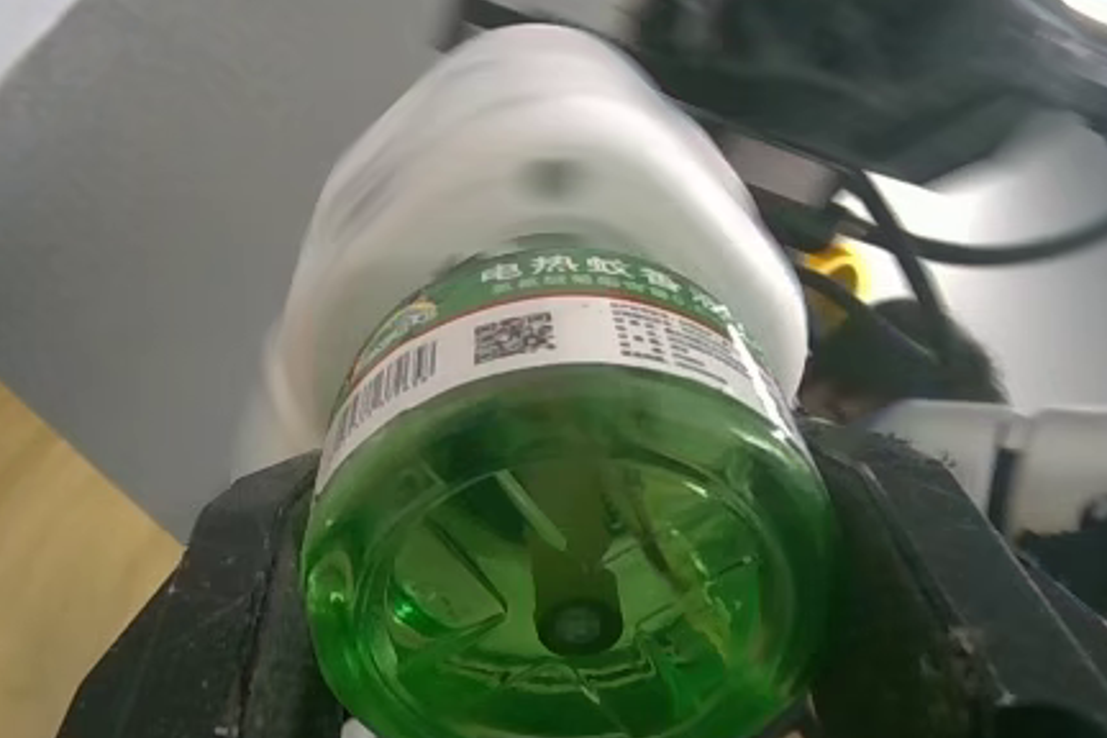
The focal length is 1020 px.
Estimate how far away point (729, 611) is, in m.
0.080
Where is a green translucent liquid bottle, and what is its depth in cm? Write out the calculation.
Position in the image: (565, 559)
Endpoints: (313, 517), (828, 517)
Size in the image = 828 - 313 = 515 px
Physical size ≈ 3.9 cm
Distance = focal length × physical size / size in the image = 1020 × 3.9 / 515 = 7.7 cm
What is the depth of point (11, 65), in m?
0.598
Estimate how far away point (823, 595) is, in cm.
7.8
